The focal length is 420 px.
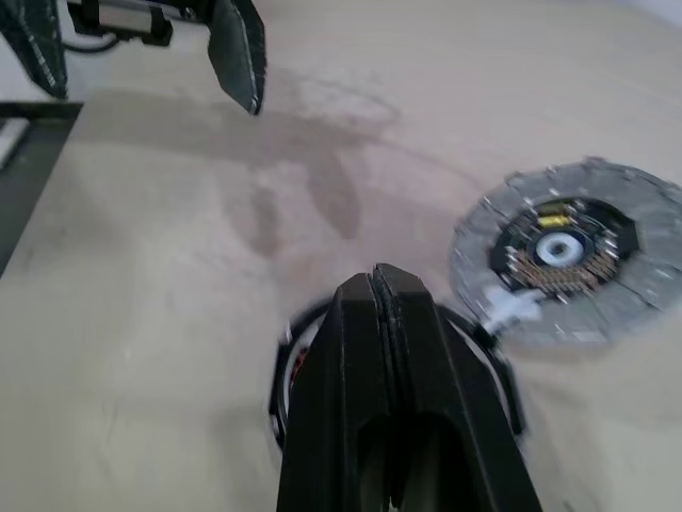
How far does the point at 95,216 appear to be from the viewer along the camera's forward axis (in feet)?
0.77

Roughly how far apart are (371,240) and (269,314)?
0.08 meters

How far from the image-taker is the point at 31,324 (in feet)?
0.61

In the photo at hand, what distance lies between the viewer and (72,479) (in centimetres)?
14.5

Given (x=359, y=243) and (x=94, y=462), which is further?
(x=359, y=243)

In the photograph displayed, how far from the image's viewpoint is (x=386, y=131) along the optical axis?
31.4 cm

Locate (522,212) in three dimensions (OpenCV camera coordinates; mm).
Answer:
(85, -19, 192)

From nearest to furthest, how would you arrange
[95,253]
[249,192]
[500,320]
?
[500,320]
[95,253]
[249,192]

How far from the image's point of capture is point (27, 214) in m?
0.24

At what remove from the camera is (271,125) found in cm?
31.2

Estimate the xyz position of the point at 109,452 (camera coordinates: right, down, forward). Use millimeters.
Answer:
(-83, 72, 152)

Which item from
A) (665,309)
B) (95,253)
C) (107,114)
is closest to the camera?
(665,309)

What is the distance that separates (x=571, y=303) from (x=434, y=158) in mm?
164

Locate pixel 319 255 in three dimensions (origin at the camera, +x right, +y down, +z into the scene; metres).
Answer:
(-0.009, 0.000, 0.228)

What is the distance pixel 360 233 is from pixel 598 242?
119 mm

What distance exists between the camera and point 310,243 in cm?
23.4

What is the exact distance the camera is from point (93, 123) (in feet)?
0.99

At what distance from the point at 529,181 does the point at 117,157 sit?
9.86 inches

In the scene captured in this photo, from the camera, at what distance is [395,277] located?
0.293ft

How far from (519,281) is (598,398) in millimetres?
64

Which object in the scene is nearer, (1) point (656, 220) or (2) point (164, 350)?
(1) point (656, 220)

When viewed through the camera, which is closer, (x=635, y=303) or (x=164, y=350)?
(x=635, y=303)
